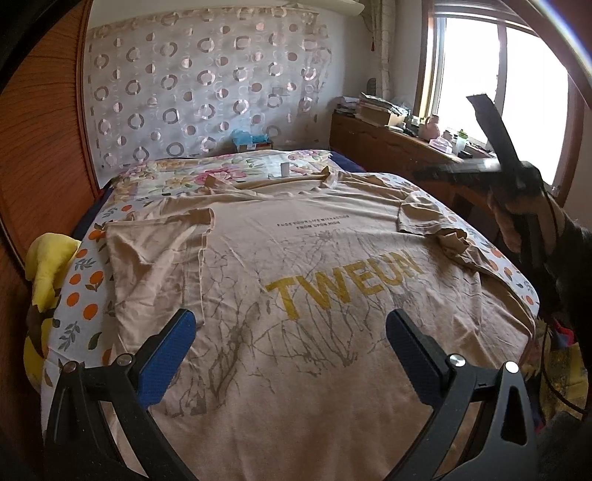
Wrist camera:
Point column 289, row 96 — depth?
Point column 289, row 96 sits about 1.770 m away.
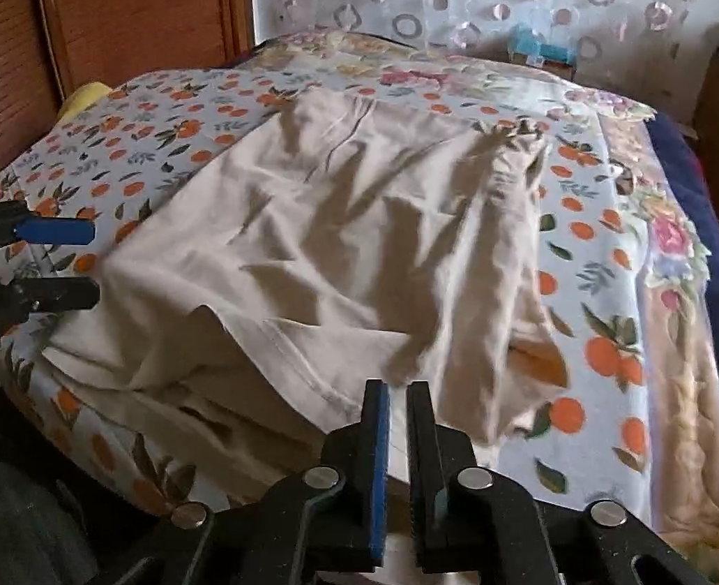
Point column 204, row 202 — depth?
Point column 204, row 202 sits about 0.315 m away.
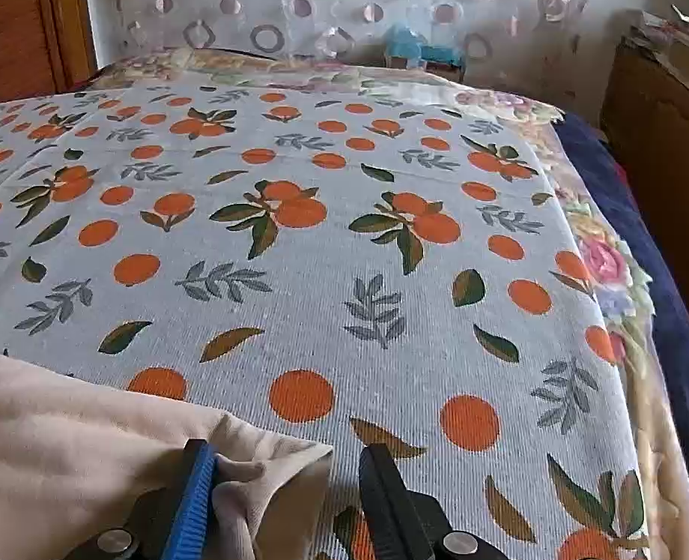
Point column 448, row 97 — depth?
Point column 448, row 97 sits about 1.154 m away.
